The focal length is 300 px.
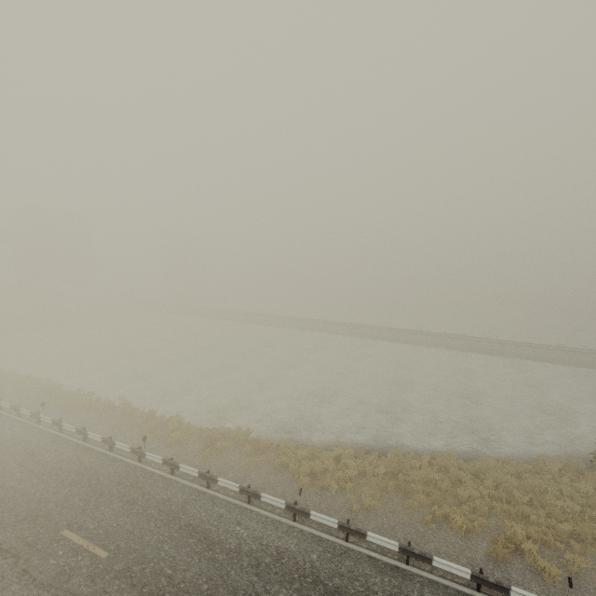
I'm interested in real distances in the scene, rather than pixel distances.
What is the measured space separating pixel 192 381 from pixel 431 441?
61.0 ft

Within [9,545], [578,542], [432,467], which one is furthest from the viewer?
[432,467]

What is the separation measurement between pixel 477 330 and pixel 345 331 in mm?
21676

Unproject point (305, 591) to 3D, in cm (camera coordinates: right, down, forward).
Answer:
(23, 863, 876)

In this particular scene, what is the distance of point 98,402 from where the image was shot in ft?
64.5

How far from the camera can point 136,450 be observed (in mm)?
13828

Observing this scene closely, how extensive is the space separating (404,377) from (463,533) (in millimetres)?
16488

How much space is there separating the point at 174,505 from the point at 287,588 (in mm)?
5405

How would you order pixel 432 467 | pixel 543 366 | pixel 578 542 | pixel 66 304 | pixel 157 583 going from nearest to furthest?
pixel 157 583, pixel 578 542, pixel 432 467, pixel 543 366, pixel 66 304

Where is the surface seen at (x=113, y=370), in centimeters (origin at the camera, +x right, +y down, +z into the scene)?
(-1692, 661, 2728)

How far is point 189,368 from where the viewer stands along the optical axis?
92.7 feet

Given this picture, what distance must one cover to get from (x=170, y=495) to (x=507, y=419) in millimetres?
20782

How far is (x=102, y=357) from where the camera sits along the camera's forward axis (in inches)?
1209

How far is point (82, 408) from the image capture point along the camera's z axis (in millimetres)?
19359

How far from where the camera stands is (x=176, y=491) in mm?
12469

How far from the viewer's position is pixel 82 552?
9734mm

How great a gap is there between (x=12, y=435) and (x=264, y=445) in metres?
13.6

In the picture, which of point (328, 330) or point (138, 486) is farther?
point (328, 330)

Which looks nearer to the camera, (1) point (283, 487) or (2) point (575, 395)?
(1) point (283, 487)

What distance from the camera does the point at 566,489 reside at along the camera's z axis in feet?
43.2

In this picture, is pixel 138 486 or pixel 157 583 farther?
pixel 138 486
